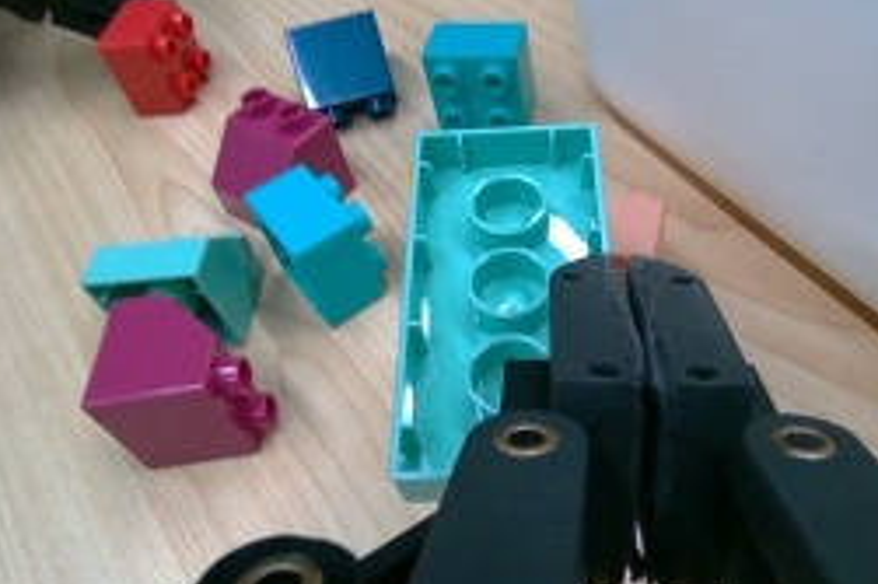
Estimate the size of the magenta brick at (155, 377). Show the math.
Real size ≈ 4.3 cm
Edges: (106, 335), (244, 454)
Size in the image = √((244 − 106)² + (454 − 335)²) = 182 px
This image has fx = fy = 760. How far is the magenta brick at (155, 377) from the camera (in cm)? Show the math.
Distance from the camera = focal length × real size / size in the image = 760 × 4.3 / 182 = 18.0 cm
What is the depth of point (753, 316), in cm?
20.5
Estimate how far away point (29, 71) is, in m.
0.322
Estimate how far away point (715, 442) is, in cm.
7.9
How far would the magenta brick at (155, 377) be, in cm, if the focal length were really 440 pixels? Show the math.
Distance from the camera = focal length × real size / size in the image = 440 × 4.3 / 182 = 10.4 cm
